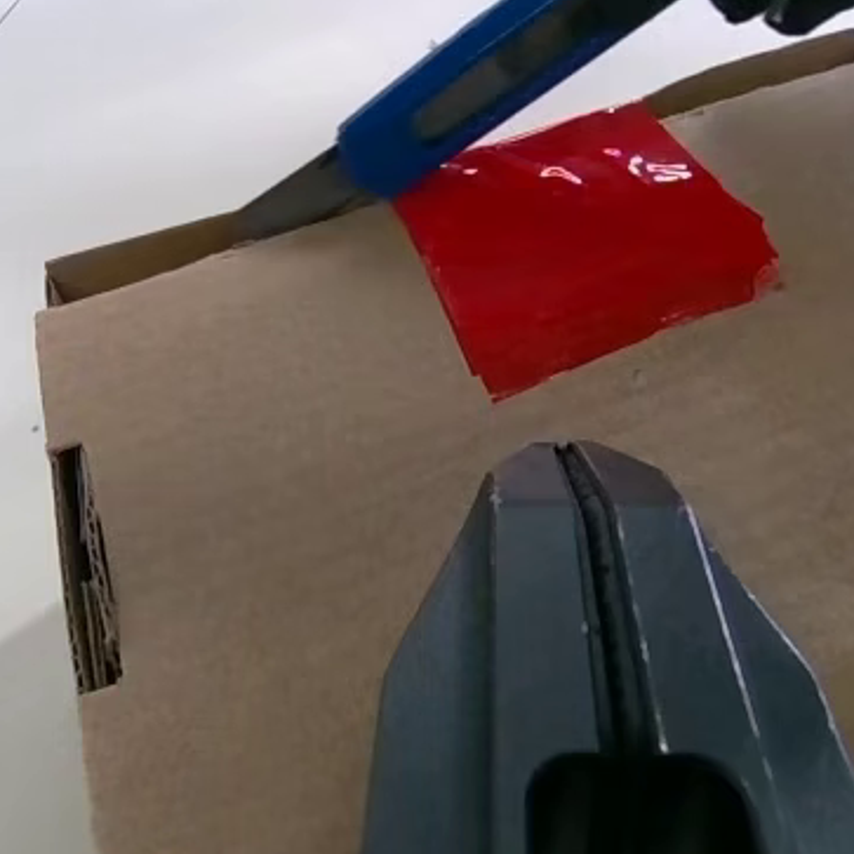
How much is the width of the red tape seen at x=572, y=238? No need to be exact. 4 cm.
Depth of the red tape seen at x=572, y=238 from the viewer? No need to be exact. 13 cm.
